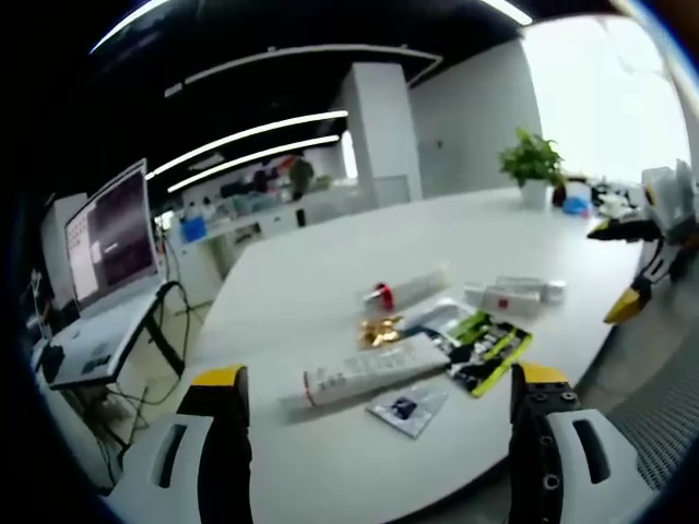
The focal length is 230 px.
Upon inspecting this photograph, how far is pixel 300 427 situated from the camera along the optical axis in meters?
0.188

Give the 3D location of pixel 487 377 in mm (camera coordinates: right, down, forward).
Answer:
(123, 114, 205)

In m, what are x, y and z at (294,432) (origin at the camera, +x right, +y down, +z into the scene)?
(-0.078, 0.165, 0.182)

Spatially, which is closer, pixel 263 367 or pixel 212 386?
pixel 212 386

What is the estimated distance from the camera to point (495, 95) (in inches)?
71.97

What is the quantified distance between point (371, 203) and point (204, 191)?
4401 mm

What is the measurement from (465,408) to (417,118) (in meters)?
3.812

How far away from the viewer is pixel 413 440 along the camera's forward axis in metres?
0.163

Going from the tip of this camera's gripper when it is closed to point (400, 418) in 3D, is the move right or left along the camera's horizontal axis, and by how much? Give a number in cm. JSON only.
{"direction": "right", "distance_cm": 2.9}

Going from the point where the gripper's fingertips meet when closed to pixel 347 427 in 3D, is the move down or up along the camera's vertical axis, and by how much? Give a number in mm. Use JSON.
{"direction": "down", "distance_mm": 102}

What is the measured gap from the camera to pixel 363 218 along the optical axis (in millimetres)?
1059

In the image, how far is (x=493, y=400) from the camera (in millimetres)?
180

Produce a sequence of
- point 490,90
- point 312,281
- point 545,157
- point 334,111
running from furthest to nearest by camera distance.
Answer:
1. point 334,111
2. point 490,90
3. point 545,157
4. point 312,281

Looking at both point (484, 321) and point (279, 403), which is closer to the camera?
point (279, 403)

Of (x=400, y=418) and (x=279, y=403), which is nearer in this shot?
(x=400, y=418)

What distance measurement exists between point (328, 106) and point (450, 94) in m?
2.419

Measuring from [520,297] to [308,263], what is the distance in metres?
0.521

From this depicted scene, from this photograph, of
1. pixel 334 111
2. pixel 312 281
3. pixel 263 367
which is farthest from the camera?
pixel 334 111

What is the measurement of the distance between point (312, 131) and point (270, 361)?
526.7 centimetres

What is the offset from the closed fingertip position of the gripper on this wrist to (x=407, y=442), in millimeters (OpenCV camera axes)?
(34, 103, 37)

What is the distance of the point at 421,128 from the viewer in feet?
9.982

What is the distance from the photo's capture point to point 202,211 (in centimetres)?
367.9

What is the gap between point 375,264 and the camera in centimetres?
53.9

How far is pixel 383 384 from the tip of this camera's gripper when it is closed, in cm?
11.8

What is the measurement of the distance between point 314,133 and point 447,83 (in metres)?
3.144

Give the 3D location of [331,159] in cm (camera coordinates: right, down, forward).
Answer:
(-89.9, -243.3, 470.5)

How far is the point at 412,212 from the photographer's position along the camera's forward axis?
1034 millimetres
